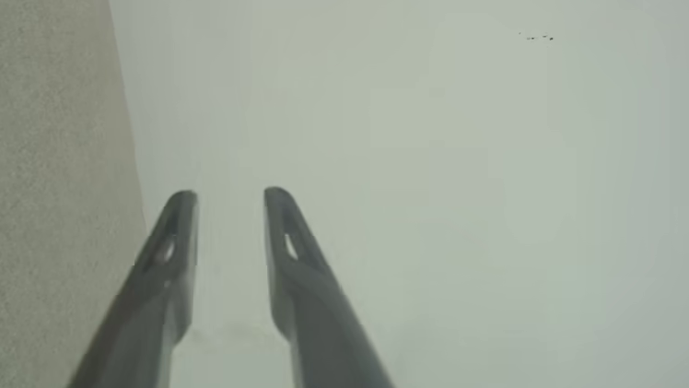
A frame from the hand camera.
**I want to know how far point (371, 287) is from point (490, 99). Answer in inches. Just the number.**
15.8

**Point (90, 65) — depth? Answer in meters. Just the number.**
0.287

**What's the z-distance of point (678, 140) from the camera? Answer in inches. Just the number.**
31.0

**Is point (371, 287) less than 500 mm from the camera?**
No.

